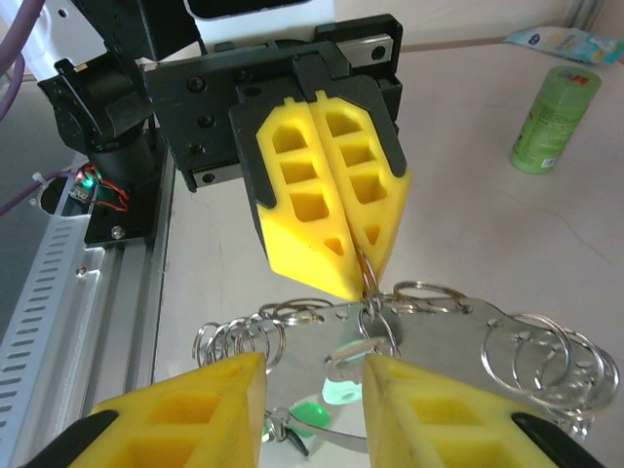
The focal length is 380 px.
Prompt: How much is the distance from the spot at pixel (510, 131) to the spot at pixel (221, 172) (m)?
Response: 0.463 metres

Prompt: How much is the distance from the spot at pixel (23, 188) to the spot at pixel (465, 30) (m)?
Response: 0.746 metres

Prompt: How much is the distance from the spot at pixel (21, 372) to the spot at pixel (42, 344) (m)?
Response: 0.025 metres

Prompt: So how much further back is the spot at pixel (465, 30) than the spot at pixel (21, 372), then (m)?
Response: 0.395 metres

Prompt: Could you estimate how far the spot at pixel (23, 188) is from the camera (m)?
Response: 0.450 metres

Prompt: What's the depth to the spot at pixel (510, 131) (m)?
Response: 0.501 metres

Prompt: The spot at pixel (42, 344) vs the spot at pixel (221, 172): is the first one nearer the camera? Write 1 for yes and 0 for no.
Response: 0

